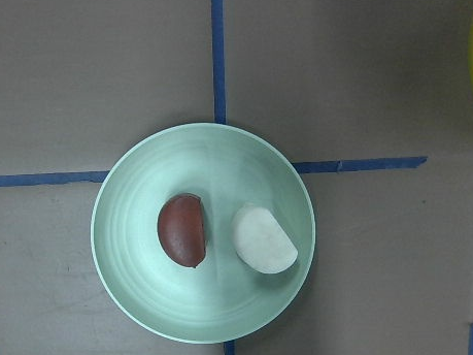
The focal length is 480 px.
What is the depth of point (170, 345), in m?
0.472
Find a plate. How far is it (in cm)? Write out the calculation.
Position in the image: (218, 301)
Endpoints: (91, 233), (314, 233)
Size in the image = 314 - 91 = 223 px
Physical size: about 19.7 cm
Distance from the camera = focal length * physical size / size in the image = 480 * 19.7 / 223 = 42.4 cm
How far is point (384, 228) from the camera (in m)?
0.448
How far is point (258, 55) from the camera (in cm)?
41.9
